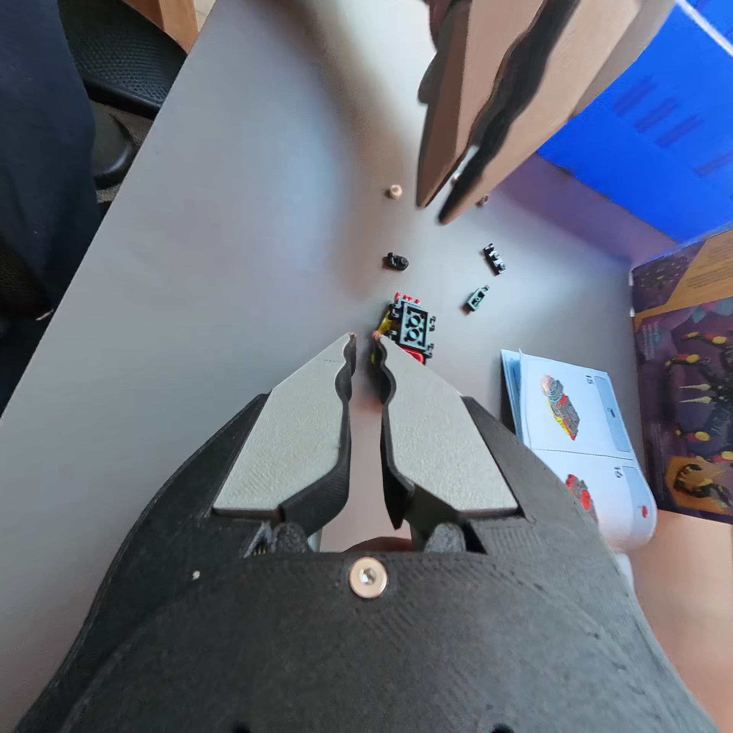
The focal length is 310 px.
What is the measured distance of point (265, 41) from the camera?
0.194 m

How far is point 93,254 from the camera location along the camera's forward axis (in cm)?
14.1

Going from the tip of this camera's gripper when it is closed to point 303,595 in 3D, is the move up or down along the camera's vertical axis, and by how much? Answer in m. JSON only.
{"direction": "down", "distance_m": 0.050}

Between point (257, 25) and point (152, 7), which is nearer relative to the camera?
point (257, 25)

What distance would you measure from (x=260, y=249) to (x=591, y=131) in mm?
264

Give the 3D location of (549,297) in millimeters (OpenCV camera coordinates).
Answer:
(142, -53, 237)

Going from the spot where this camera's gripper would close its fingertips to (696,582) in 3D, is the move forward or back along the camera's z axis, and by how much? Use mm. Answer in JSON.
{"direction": "forward", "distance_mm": 78}

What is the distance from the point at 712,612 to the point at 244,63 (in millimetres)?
498

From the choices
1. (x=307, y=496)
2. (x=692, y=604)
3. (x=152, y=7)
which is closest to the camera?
(x=307, y=496)

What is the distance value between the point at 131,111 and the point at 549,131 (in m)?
0.273

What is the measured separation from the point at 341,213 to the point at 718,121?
261mm

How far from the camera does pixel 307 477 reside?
0.070m

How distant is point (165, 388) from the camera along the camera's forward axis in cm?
14.1

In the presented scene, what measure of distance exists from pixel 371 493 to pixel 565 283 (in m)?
0.223

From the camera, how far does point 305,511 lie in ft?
0.217

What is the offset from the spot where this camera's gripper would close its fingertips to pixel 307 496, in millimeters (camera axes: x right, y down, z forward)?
(-12, 42, -87)

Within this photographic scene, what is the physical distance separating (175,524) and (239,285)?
12.8cm

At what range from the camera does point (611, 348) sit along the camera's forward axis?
0.818ft

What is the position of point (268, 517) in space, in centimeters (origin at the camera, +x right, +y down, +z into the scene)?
(-2.0, 3.1, 6.3)

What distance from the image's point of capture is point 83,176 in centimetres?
14.9

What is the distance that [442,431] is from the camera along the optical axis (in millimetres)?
83

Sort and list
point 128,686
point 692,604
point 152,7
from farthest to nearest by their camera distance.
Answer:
point 152,7, point 692,604, point 128,686

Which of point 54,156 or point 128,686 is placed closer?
point 128,686

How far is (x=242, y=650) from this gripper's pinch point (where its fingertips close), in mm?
124

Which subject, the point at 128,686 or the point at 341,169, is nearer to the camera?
the point at 128,686

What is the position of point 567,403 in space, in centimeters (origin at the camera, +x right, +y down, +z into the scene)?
(13.5, 2.5, 20.7)

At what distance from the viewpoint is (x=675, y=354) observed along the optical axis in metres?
0.232
